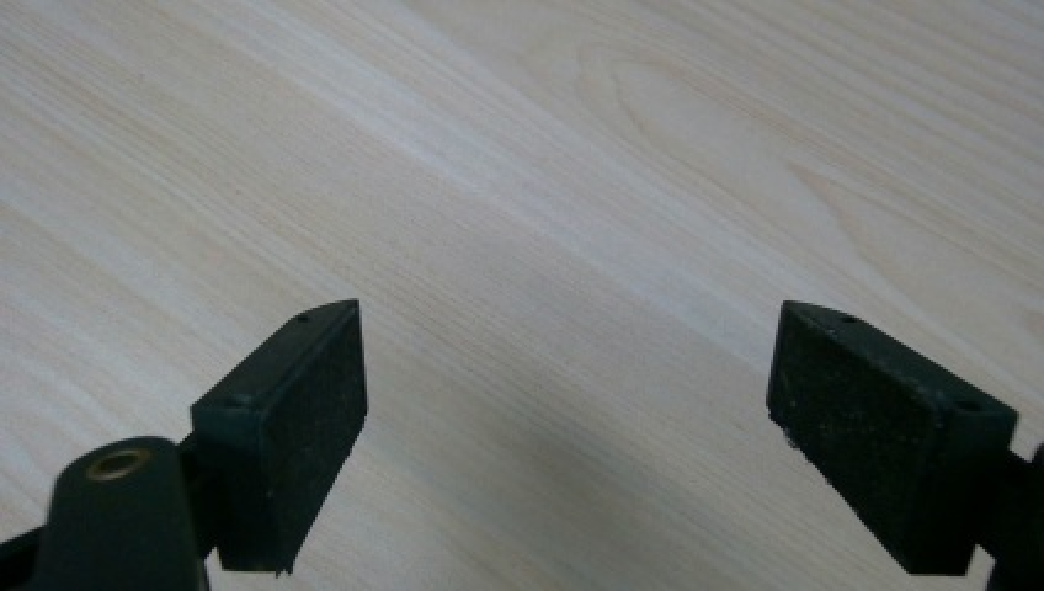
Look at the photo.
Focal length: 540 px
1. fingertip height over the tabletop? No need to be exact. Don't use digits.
five centimetres
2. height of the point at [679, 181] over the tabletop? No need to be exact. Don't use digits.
zero centimetres
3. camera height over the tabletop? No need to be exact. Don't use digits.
sixteen centimetres
